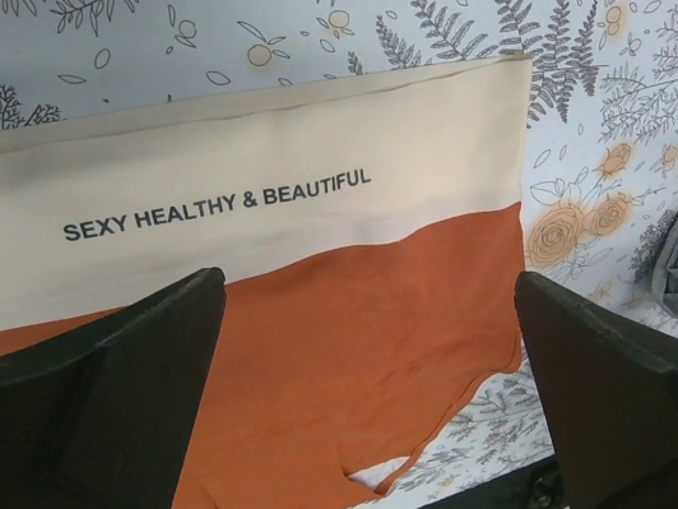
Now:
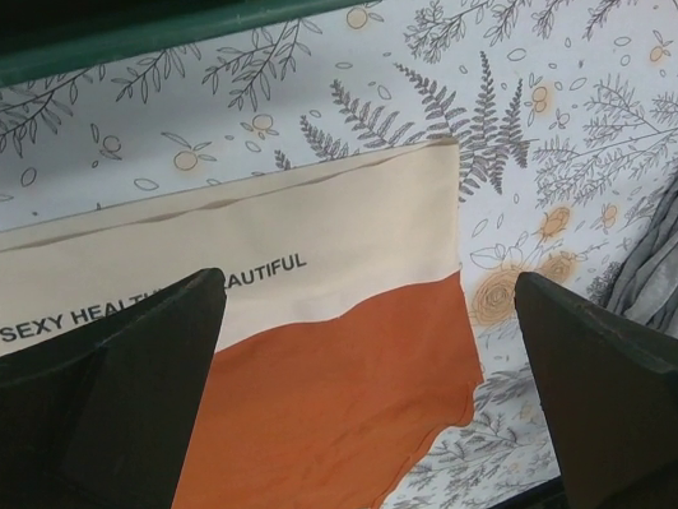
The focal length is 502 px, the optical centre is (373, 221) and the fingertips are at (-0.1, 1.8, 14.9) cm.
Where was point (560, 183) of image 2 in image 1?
[624, 116]
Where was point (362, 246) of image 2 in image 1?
[426, 167]
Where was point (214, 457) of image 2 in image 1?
[264, 386]
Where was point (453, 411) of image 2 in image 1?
[501, 356]
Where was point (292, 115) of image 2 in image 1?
[369, 14]
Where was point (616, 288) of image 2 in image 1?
[669, 238]
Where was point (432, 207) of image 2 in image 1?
[499, 130]
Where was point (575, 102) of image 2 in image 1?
[648, 27]
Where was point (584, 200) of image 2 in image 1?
[646, 138]
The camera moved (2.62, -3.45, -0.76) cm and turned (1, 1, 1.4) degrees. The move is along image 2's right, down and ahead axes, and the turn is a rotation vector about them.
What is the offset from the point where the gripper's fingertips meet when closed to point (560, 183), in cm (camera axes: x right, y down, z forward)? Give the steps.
Match in image 1: (624, 116)
Lens distortion: small
With the camera's turn undone = (624, 116) rotated by (-1, -1, -1.4) degrees = (610, 120)
Parallax in y = 120 - 183 = -63 px
Pixels from centre = 120 - 221 = -101 px
Depth = (focal length * move down - pixels from centre * move ahead) / parallax = (502 * (-3.45) - (-101) * (-0.76)) / (-63) = (-1731.9 - 76.76) / (-63) = -1808.66 / (-63) = 28.7 cm
Right of the camera = (x - centre x) * depth / focal length = (560 - 373) * 28.7 / 502 = 10.7 cm
Down from the camera = (y - centre y) * depth / focal length = (183 - 221) * 28.7 / 502 = -2.2 cm
From the fingertips = (right, down, depth) - fingertips = (10.7, -2.2, 28.7) - (-0.1, 1.8, 14.9) = (10.8, -4.0, 13.8) cm
If I closed now, would that point be between the fingertips? no
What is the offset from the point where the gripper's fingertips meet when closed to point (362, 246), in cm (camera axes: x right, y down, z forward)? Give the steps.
Match in image 1: (426, 167)
Lens distortion: small
With the camera's turn undone = (426, 167) rotated by (-1, -1, -1.4) degrees = (416, 175)
Parallax in y = 175 - 246 = -71 px
Pixels from centre = 175 - 221 = -46 px
Depth = (focal length * move down - pixels from centre * move ahead) / parallax = (502 * (-3.45) - (-46) * (-0.76)) / (-71) = (-1731.9 - 34.96) / (-71) = -1766.86 / (-71) = 24.9 cm
Right of the camera = (x - centre x) * depth / focal length = (362 - 373) * 24.9 / 502 = -0.5 cm
Down from the camera = (y - centre y) * depth / focal length = (246 - 221) * 24.9 / 502 = 1.2 cm
From the fingertips = (right, down, depth) - fingertips = (-0.5, 1.2, 24.9) - (-0.1, 1.8, 14.9) = (-0.4, -0.6, 10.0) cm
If I closed now, would that point be between the fingertips? no
